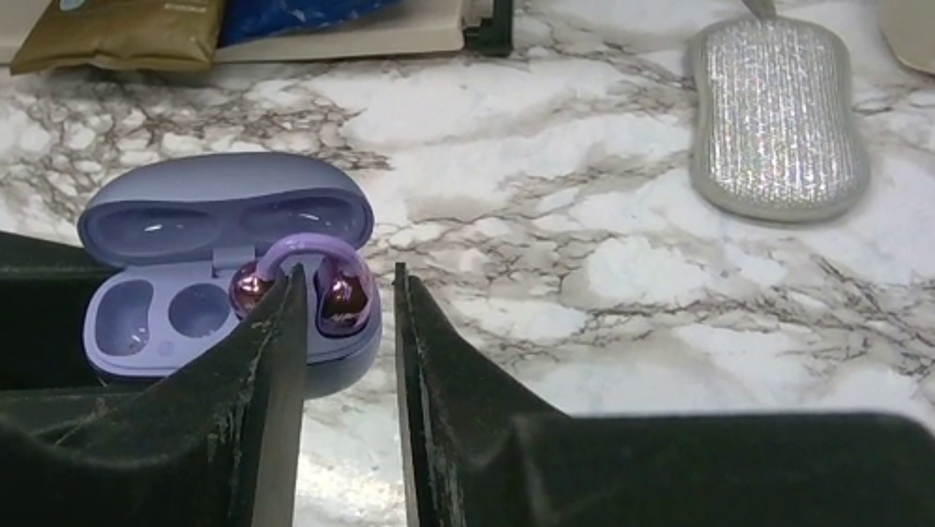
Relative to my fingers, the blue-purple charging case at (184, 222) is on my left.
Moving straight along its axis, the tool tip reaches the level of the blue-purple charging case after 1.8 centimeters.
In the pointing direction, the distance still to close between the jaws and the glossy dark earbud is 0.9 centimeters.
